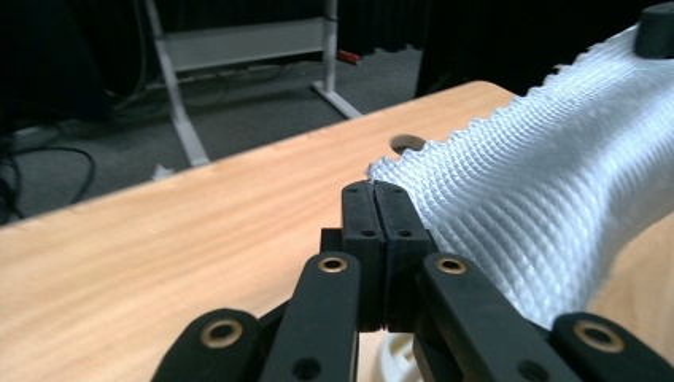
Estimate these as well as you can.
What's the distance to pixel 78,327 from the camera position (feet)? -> 0.8 ft
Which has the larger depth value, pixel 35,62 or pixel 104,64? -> Pixel 104,64
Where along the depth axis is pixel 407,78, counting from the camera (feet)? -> 6.7 ft
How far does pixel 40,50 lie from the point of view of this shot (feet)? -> 3.8 ft
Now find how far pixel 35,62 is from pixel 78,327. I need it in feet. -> 4.6 ft
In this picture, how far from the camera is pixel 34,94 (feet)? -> 4.3 ft
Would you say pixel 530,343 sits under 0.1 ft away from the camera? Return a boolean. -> False
